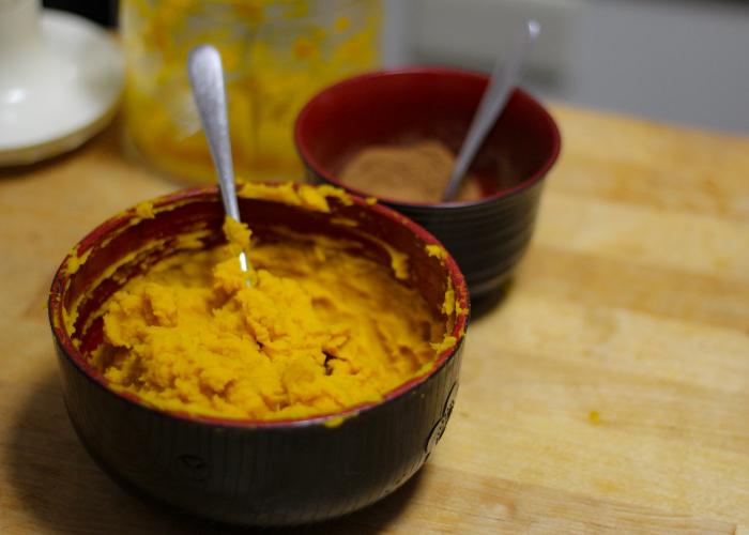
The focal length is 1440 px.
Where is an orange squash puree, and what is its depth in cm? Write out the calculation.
Pixel: (268, 332)
Edges: (104, 335), (444, 325)
Apparent size = √((444 - 104)² + (335 - 325)²) = 340 px
Real size ≈ 11.0 cm
Distance from the camera = focal length · real size / apparent size = 1440 · 11.0 / 340 = 46.6 cm
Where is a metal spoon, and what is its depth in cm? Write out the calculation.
Pixel: (215, 122)
Edges: (200, 45), (247, 283)
Apparent size = √((247 - 200)² + (283 - 45)²) = 243 px
Real size ≈ 8.4 cm
Distance from the camera = focal length · real size / apparent size = 1440 · 8.4 / 243 = 49.8 cm
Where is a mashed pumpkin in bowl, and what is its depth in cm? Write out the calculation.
Pixel: (261, 350)
Edges: (56, 347), (460, 356)
Apparent size = √((460 - 56)² + (356 - 347)²) = 404 px
Real size ≈ 12.7 cm
Distance from the camera = focal length · real size / apparent size = 1440 · 12.7 / 404 = 45.3 cm
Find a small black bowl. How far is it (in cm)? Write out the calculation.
Pixel: (251, 447)
Edges: (52, 332), (444, 422)
Apparent size = √((444 - 52)² + (422 - 332)²) = 402 px
Real size ≈ 11.5 cm
Distance from the camera = focal length · real size / apparent size = 1440 · 11.5 / 402 = 41.2 cm
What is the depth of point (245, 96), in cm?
58.4
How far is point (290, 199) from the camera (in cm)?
48.9
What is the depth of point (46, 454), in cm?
46.8
